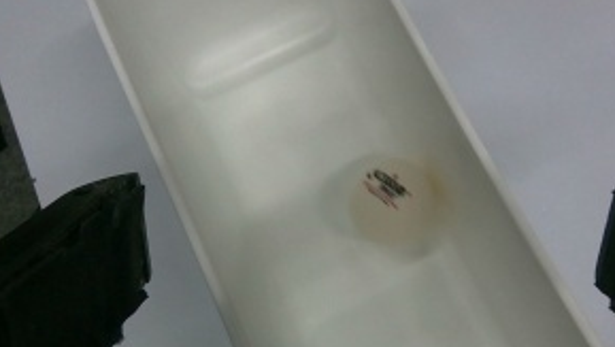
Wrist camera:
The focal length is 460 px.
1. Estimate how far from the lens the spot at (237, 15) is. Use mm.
241 mm
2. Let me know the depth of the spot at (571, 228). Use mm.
220 mm
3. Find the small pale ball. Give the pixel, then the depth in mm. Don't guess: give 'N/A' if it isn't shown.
(388, 201), 234 mm
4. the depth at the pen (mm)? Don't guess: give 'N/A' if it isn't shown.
N/A
